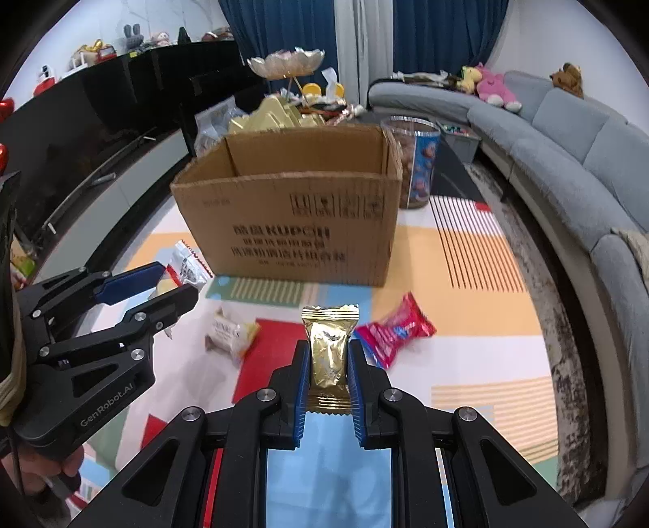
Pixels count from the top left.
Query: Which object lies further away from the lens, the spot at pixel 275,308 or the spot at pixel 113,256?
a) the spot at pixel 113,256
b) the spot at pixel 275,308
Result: a)
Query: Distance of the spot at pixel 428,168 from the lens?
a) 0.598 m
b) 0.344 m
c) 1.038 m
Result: b)
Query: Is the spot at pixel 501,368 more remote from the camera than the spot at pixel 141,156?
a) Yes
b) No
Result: b)
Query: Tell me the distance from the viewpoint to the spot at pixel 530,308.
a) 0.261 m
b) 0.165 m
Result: a)
